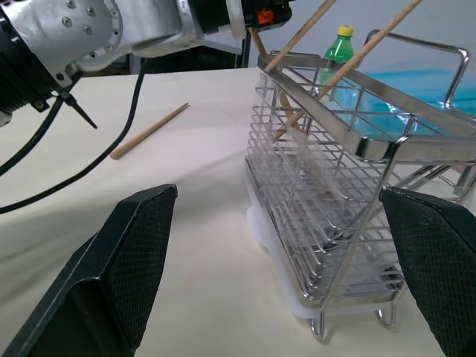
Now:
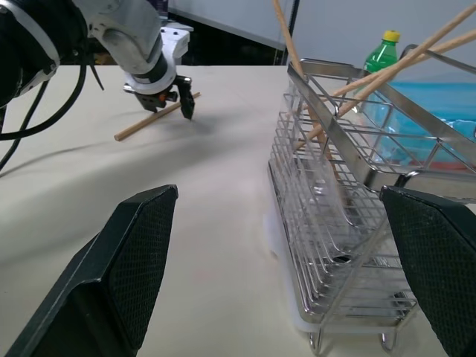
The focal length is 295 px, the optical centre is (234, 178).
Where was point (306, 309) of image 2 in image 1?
[306, 295]
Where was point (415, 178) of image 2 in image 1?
[404, 143]
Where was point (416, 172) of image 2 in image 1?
[405, 138]
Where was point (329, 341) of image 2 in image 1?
[331, 325]
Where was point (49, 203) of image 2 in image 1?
[17, 221]
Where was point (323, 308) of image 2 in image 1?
[322, 291]
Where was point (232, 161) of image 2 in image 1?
[209, 161]
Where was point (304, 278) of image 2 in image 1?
[300, 264]
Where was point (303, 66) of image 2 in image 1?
[272, 59]
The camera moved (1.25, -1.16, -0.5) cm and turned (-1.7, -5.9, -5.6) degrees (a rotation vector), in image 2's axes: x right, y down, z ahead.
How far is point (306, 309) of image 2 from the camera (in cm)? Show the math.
Same point in image 1: (306, 295)
Lens distortion: small
With the camera's turn undone = (306, 295) rotated by (1.7, 5.9, 5.6) degrees = (326, 296)
Shift in x = 326 − 306 = 20 px
Pixels from centre = 326 − 234 = 92 px
Depth = (focal length × move right − pixels from centre × move ahead) ÷ shift = (295 × 1.25 − 92 × (-0.5)) ÷ 20 = (368.75 − (-46)) ÷ 20 = 414.75 ÷ 20 = 20.7 cm
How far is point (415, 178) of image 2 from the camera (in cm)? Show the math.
Same point in image 1: (404, 143)
Lens distortion: small
With the camera's turn undone = (404, 143) rotated by (1.7, 5.9, 5.6) degrees = (451, 151)
Shift in x = 451 − 415 = 36 px
Pixels from centre = 451 − 234 = 217 px
Depth = (focal length × move right − pixels from centre × move ahead) ÷ shift = (295 × 1.25 − 217 × (-0.5)) ÷ 36 = (368.75 − (-108.5)) ÷ 36 = 477.25 ÷ 36 = 13.3 cm
